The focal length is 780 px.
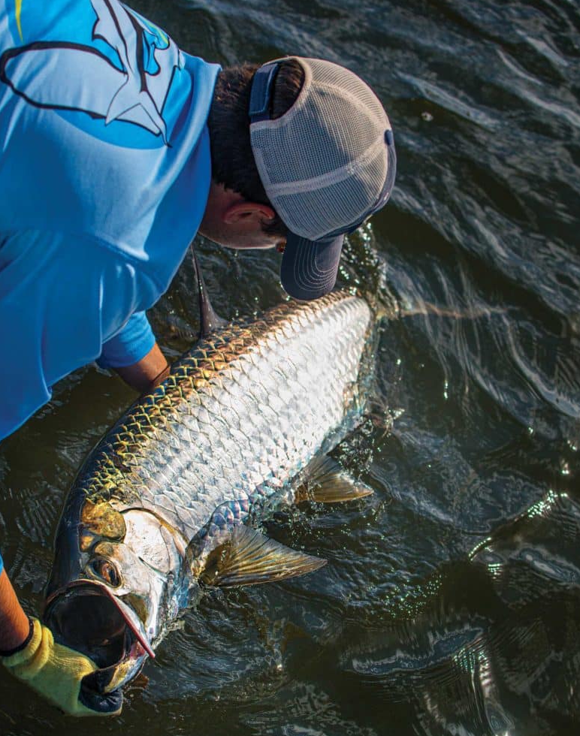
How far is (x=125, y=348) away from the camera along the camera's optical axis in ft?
12.7

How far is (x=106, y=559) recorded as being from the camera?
2992 millimetres

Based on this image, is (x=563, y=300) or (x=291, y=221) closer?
(x=291, y=221)

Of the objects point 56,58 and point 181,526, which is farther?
point 181,526

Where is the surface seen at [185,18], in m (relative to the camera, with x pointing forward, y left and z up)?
(6.52, 0.87, 2.92)

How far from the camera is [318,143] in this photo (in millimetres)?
2602

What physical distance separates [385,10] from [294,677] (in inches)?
244

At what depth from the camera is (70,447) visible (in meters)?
4.12

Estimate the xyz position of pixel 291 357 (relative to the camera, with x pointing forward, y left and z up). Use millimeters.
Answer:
(4047, -10, 53)

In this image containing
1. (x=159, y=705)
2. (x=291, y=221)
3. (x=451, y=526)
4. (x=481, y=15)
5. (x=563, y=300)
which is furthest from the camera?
(x=481, y=15)

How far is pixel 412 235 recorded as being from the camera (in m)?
5.69

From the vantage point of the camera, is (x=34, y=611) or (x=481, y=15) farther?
(x=481, y=15)

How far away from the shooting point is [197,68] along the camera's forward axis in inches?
108

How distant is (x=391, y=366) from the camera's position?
494 centimetres

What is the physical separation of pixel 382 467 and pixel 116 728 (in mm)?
1965

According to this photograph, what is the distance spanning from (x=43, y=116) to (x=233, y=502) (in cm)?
200

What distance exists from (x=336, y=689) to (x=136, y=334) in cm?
194

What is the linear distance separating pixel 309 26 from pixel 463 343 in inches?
138

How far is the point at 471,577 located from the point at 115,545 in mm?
2041

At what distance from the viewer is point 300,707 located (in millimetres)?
3551

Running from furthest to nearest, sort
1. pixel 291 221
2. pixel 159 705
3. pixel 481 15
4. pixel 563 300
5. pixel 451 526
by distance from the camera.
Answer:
pixel 481 15
pixel 563 300
pixel 451 526
pixel 159 705
pixel 291 221

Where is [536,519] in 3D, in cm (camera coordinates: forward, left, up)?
(448, -141, -87)

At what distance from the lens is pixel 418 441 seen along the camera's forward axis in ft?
15.3
